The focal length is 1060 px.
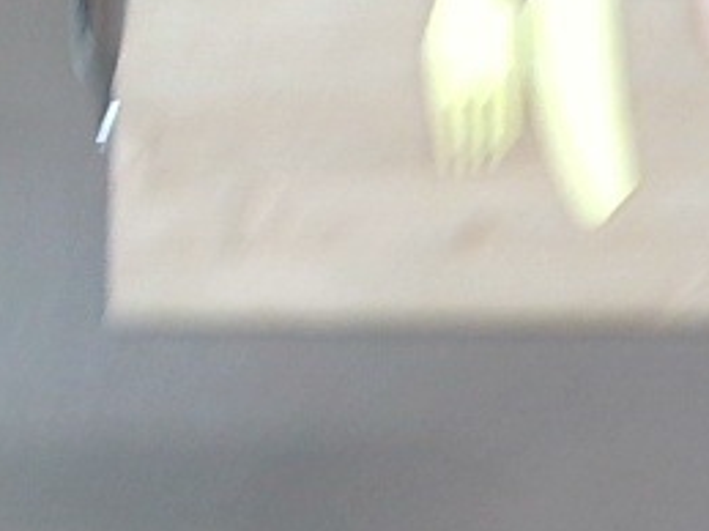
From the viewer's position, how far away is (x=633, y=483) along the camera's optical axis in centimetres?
31.2

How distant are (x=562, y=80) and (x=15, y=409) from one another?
213 mm

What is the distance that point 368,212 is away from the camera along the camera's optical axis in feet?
1.079

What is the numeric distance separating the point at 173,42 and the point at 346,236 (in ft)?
0.281

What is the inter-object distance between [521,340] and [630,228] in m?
0.048

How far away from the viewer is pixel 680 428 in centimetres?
31.0

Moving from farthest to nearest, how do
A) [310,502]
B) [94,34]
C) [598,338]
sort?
[94,34] → [310,502] → [598,338]

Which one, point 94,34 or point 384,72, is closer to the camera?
point 384,72

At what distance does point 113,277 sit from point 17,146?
0.063m

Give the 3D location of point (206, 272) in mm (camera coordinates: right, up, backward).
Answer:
(-46, -3, -343)

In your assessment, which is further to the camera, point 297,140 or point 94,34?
point 94,34

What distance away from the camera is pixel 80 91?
372mm

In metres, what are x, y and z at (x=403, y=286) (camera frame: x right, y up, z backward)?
(0.015, -0.007, -0.325)

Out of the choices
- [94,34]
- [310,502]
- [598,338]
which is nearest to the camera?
[598,338]

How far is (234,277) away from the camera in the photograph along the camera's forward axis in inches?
13.41

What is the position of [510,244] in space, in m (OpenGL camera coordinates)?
(0.047, 0.006, -0.317)

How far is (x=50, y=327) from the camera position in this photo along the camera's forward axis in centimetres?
36.8

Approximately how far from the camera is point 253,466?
34.5cm

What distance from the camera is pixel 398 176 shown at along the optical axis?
0.327 m

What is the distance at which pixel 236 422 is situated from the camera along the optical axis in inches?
13.69

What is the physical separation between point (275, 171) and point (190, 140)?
3.1 centimetres

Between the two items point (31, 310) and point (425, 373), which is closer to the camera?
point (425, 373)

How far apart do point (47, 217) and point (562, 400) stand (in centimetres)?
18.5
